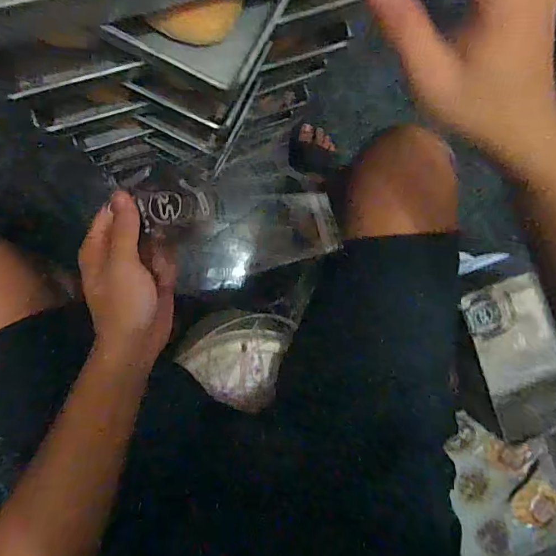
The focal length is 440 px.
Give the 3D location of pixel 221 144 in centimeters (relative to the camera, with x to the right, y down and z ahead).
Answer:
(-8.4, -19.8, 62.2)

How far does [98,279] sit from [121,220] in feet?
0.159

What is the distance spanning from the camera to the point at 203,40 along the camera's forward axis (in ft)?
1.203

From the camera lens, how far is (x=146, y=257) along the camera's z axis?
33.7cm

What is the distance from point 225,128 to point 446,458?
50.4 centimetres

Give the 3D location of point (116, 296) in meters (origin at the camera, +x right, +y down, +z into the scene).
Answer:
(-0.124, 0.014, 0.332)

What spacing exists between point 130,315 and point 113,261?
0.043 metres

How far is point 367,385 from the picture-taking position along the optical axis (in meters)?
0.591

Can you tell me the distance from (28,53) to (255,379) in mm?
474

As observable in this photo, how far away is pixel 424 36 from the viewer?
0.741 ft

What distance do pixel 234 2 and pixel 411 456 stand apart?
1.708ft

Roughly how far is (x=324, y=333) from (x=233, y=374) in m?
0.137

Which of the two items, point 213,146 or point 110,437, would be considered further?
point 213,146

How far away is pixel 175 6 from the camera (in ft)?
1.133

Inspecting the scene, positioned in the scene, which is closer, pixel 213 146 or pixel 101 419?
pixel 101 419

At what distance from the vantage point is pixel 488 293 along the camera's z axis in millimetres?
682

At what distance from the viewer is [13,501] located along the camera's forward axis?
0.344 metres

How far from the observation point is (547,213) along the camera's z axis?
290mm

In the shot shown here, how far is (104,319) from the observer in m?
0.332

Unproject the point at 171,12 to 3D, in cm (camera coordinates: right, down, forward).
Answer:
(-9.2, -23.0, 34.8)
